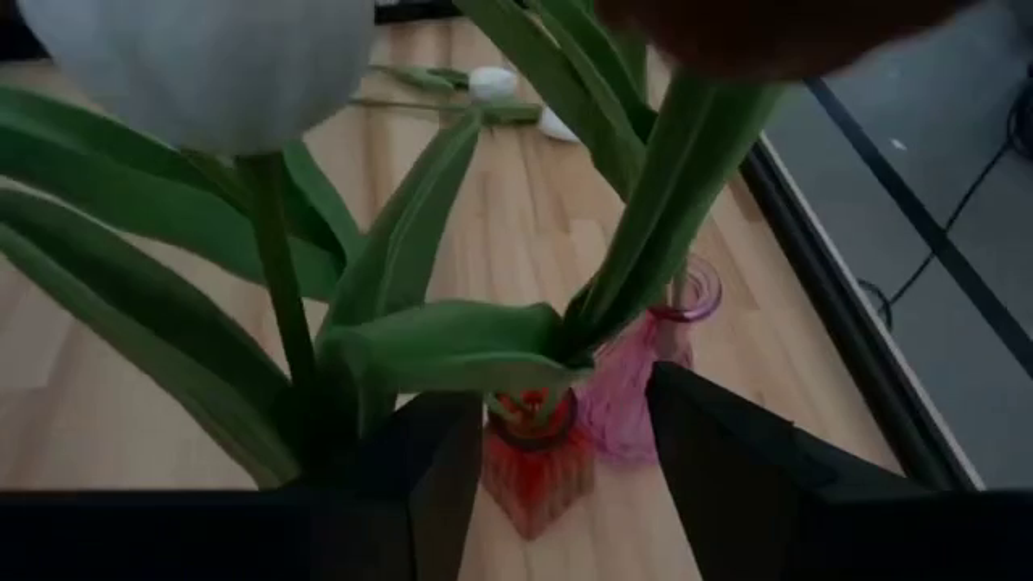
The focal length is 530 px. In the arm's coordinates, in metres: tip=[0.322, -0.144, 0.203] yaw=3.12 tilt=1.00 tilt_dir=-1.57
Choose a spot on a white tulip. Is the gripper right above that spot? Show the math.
White tulip: pixel (209, 57)
Going straight down, the gripper lands at: (552, 566)
Offset right in the image ≈ -0.039 m
Offset up in the image ≈ -0.002 m
Image right, in the arm's axes = (cos(yaw), sin(yaw)) = (cos(3.12), sin(3.12)) = (-1.000, 0.022)
Image up, in the arm's axes = (-sin(yaw), cos(yaw)) = (-0.022, -1.000)
Move = offset right × image right + offset up × image up = -0.039 × (-1.000, 0.022) + (-0.002) × (-0.022, -1.000) = (0.039, 0.001) m
Target = tip + move = (0.322, -0.144) + (0.039, 0.001) = (0.361, -0.143) m
Length of the move = √(0.039² + 0.001²) = 0.039 m
Lined up (within 0.02 m)? 0.039 ≥ 0.02, so no
